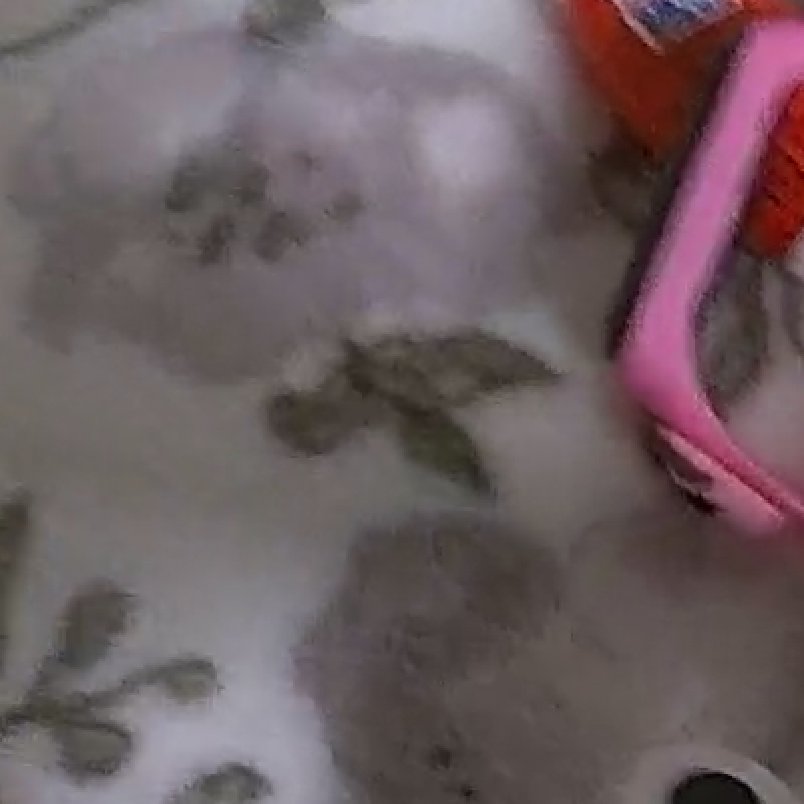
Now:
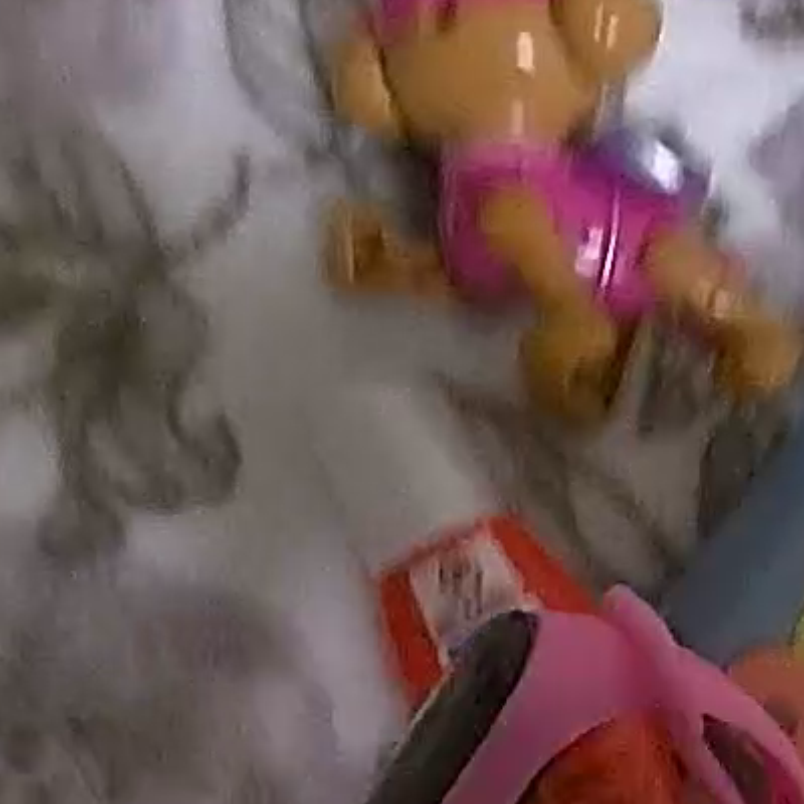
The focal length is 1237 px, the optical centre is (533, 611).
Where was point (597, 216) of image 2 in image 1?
out of view
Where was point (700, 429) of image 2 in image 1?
out of view
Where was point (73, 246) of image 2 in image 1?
out of view
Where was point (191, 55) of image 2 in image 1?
out of view
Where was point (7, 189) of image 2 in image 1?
out of view
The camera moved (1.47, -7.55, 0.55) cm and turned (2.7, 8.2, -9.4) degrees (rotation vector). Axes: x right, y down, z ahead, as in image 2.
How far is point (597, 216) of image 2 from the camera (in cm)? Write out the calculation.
Match in image 1: out of view, so can't triangulate
Depth by eye ≈ 16.1 cm
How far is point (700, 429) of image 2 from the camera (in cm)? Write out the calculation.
Match in image 1: out of view, so can't triangulate
Depth by eye ≈ 18.4 cm
